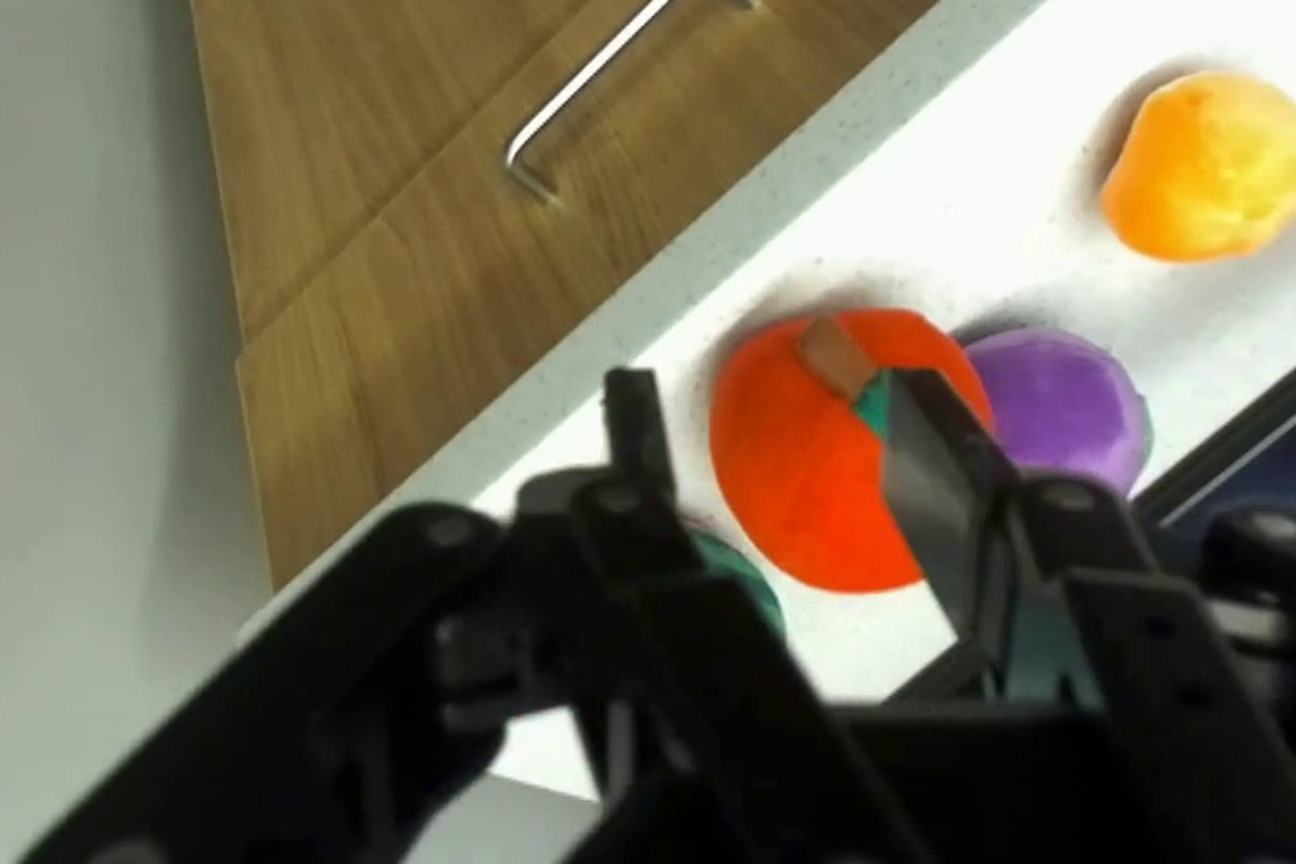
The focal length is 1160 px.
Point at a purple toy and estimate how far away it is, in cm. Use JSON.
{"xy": [1061, 389], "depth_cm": 34.5}
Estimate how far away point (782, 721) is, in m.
0.086
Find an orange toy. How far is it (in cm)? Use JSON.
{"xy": [793, 440], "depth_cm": 31.3}
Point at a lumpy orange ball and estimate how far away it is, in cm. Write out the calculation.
Location: (1209, 183)
Edges: (1172, 261), (1259, 79)
Size in the image = √((1259 − 1172)² + (261 − 79)²) = 202 px
True size ≈ 5.3 cm
Depth = focal length × true size ÷ size in the image = 1160 × 5.3 ÷ 202 = 30.4 cm
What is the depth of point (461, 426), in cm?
40.0
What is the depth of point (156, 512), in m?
0.557
